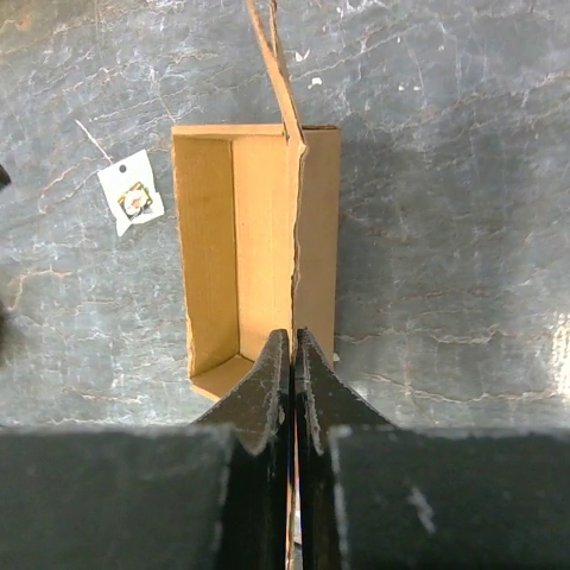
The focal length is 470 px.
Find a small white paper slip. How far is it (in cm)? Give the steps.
Position in the image: (135, 202)
Edges: (121, 161), (142, 223)
Apparent size = sqrt((142 - 121)^2 + (223 - 161)^2) = 65 px
True size: about 6.1 cm
Distance from the camera = focal length * true size / apparent size = 470 * 6.1 / 65 = 44.1 cm
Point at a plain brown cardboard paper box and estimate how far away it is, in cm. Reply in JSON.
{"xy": [257, 187], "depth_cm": 30.7}
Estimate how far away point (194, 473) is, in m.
0.032
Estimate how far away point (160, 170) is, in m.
0.405
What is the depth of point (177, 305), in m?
0.402
